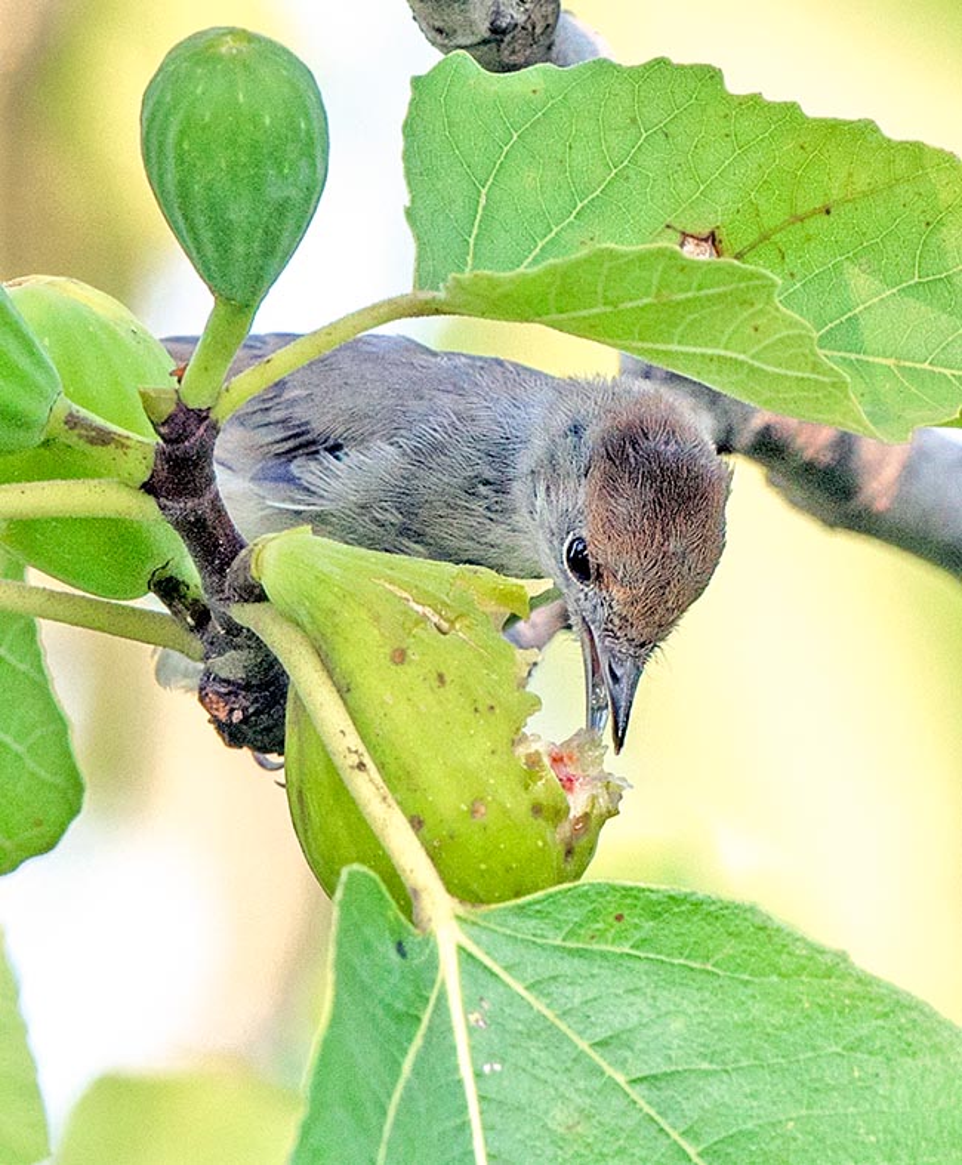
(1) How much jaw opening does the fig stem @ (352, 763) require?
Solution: 0.3 cm
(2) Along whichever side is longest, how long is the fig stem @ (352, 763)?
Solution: That's around 3.7 cm.
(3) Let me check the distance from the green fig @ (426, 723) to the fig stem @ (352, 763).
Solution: Best guess: 0.9 cm.
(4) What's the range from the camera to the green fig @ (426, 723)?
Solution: Its depth is about 24.8 cm.
